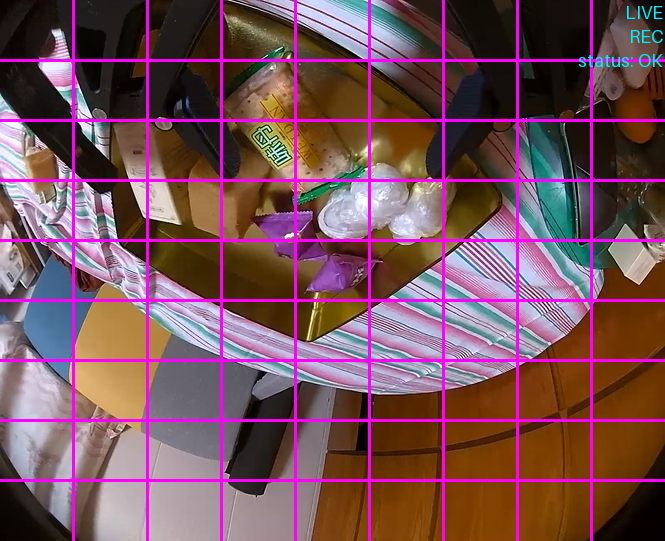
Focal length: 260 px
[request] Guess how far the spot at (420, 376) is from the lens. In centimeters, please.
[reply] Around 47.5 centimeters
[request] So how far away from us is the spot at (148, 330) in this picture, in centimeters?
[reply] Around 74.1 centimeters
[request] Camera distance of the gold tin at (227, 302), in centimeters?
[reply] Around 27.9 centimeters
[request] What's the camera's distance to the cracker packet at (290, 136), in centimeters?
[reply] Around 15.2 centimeters
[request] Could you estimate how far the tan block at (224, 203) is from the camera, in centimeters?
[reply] Around 16.4 centimeters
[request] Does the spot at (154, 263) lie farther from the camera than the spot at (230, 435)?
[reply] Nope
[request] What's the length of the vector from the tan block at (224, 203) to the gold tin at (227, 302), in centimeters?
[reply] Around 15.8 centimeters
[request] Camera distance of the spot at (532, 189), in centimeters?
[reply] Around 17.7 centimeters
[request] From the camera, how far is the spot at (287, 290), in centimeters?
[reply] Around 31.8 centimeters
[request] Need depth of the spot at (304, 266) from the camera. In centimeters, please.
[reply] Around 28.2 centimeters
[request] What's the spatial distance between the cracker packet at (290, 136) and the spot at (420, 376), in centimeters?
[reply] Around 51.5 centimeters
